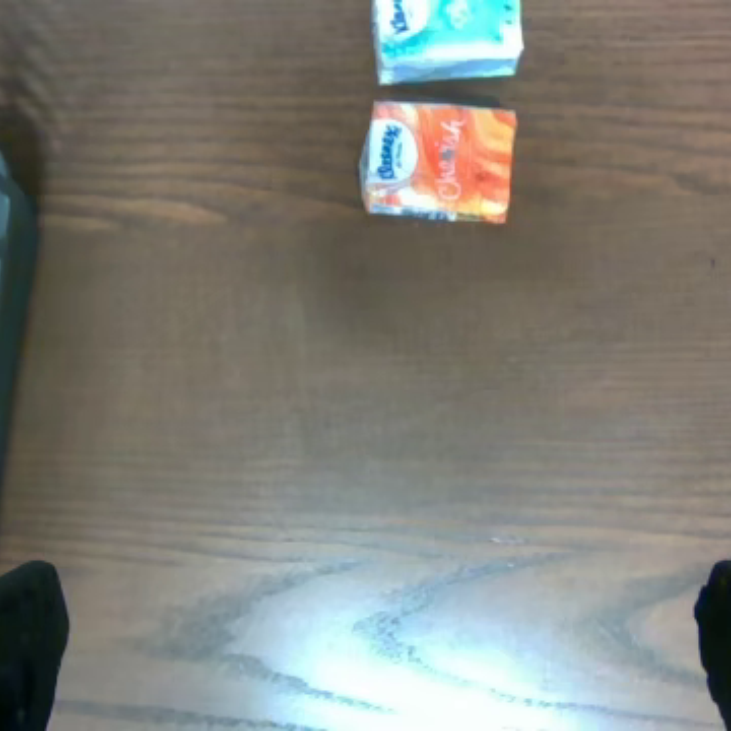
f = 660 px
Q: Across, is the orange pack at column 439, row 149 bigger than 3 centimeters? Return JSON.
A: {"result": true}
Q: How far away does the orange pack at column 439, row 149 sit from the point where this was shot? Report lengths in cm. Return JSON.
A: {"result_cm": 33}
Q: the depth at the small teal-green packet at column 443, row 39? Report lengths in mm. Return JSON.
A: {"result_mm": 333}
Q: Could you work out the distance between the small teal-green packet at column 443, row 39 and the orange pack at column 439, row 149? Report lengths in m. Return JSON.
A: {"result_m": 0.06}
